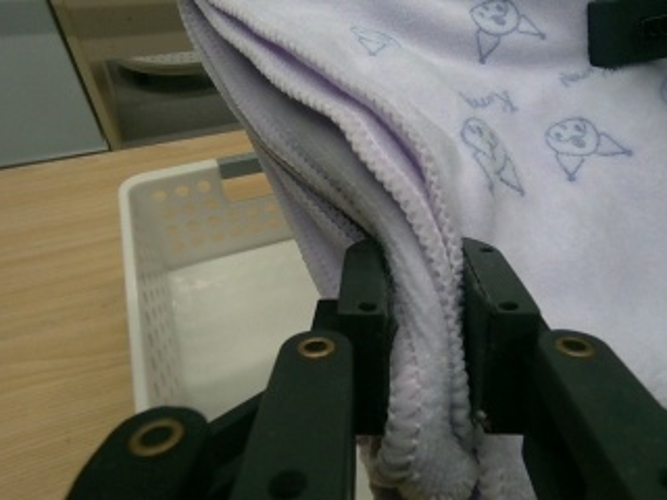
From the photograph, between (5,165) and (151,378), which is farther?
(5,165)

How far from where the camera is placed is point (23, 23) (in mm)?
1135

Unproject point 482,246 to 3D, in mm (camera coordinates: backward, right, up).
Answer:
(-95, 32, 1)

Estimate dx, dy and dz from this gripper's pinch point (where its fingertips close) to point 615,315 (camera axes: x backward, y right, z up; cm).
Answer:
(-0.3, 5.6, -1.0)

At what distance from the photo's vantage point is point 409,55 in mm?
152

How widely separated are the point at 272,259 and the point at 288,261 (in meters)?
0.014

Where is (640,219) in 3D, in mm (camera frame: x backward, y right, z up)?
(-138, 100, 10)

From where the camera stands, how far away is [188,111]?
169.5 cm

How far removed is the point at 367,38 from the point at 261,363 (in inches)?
8.68

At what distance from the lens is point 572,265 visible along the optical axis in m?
0.117

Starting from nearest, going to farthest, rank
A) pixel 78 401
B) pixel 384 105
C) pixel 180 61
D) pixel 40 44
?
pixel 384 105 → pixel 78 401 → pixel 40 44 → pixel 180 61

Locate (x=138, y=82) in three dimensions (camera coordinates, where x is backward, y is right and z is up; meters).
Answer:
(-1.842, -0.758, 0.659)

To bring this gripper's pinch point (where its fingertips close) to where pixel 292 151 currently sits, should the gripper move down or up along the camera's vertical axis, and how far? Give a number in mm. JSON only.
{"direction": "up", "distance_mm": 31}

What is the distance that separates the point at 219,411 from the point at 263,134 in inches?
8.62

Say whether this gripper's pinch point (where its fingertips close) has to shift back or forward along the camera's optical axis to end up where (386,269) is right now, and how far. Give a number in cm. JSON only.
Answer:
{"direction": "back", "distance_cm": 1.8}

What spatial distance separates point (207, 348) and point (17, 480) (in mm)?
116

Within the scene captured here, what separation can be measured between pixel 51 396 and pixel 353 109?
0.287 m

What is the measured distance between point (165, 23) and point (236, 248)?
1.157 m

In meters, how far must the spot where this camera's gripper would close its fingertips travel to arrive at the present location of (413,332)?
0.027

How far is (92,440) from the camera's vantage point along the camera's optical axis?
26.9 centimetres

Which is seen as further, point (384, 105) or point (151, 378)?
point (151, 378)

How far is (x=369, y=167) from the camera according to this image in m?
0.092

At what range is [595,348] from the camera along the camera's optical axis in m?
0.067

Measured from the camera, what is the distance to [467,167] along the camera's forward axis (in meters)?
0.115

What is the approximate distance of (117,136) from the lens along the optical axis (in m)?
1.476

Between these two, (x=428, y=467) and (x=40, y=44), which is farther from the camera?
(x=40, y=44)

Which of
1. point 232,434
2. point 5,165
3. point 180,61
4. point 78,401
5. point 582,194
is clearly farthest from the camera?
point 180,61
